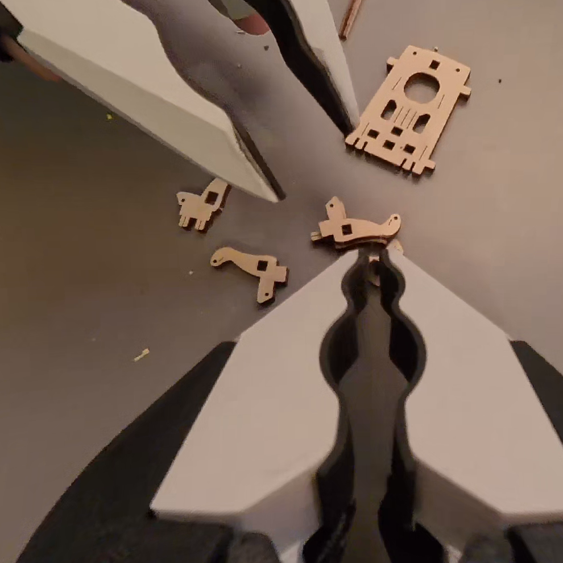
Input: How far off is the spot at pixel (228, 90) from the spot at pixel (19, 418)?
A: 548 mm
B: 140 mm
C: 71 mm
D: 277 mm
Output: B: 140 mm
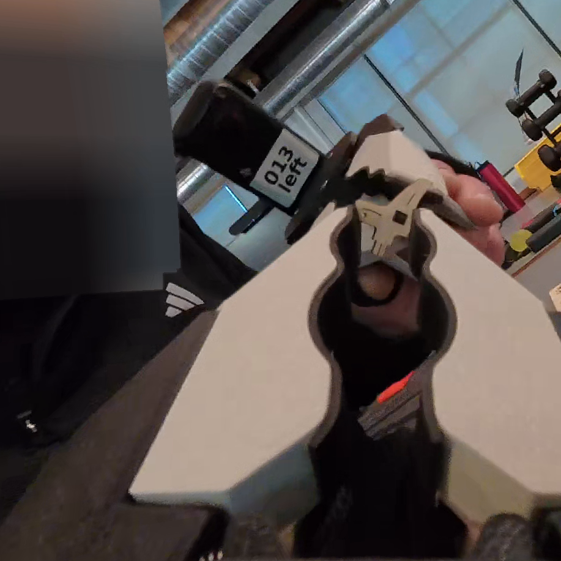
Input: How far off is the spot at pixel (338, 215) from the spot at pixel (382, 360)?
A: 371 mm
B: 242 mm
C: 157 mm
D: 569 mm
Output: B: 242 mm
